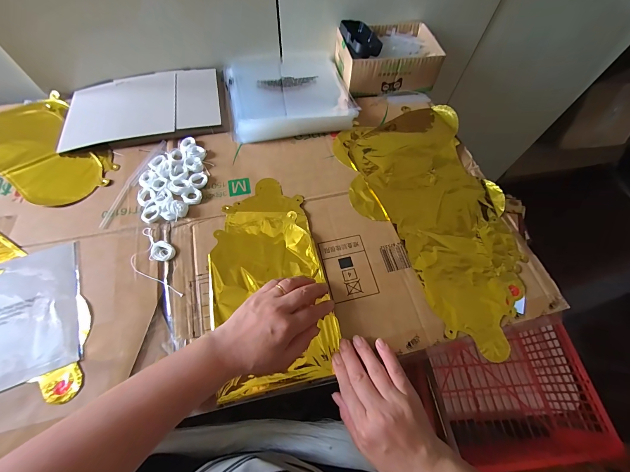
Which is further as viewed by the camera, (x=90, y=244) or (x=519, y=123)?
(x=519, y=123)

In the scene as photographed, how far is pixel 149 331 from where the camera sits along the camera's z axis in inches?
13.35

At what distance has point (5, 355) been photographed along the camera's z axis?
1.044ft

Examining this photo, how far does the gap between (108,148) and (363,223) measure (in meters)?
0.46

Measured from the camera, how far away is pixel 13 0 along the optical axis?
48.1 cm

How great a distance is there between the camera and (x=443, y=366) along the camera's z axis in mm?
694

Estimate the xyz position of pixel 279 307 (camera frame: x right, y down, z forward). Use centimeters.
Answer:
(-3.9, 8.0, 30.3)

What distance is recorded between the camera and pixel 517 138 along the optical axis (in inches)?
43.65

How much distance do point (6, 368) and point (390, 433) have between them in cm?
43.0

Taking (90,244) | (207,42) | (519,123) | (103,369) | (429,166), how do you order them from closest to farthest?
(103,369) → (90,244) → (429,166) → (207,42) → (519,123)

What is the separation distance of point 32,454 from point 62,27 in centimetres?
74.6

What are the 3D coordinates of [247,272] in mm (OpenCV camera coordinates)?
(-92, 49, 373)

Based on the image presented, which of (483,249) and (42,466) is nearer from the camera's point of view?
(42,466)

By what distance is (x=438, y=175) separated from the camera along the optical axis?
0.45 meters

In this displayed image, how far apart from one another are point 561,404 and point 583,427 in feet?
0.17

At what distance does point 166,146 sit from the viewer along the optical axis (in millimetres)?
482

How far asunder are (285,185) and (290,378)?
0.913ft

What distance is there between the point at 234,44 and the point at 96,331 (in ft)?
2.69

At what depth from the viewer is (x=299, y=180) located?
0.45 meters

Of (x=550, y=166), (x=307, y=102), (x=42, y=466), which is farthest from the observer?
(x=550, y=166)

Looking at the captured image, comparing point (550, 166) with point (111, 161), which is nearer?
point (111, 161)

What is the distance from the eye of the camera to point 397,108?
1.803ft

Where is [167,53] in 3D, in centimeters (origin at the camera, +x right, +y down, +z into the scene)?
(-39.1, -48.7, 72.6)
